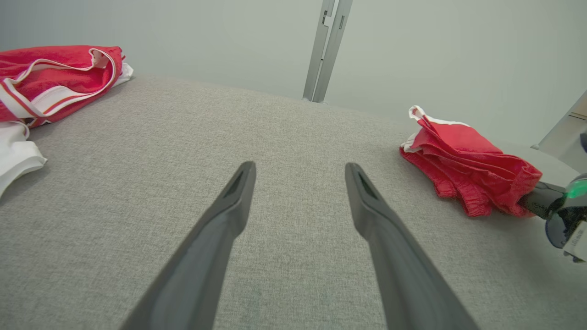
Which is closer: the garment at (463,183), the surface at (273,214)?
The surface at (273,214).
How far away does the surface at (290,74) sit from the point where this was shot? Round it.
72 centimetres.
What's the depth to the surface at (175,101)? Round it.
33 centimetres.
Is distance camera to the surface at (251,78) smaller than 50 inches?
Yes.
